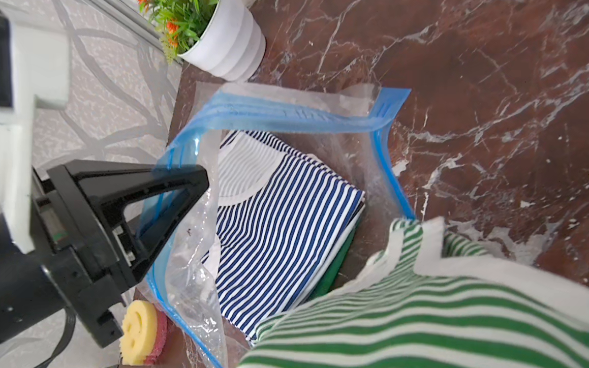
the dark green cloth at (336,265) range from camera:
37.2 centimetres
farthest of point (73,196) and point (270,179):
Point (270,179)
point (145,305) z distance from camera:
54.9 centimetres
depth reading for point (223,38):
54.5 centimetres
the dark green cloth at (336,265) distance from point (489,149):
17.5 centimetres
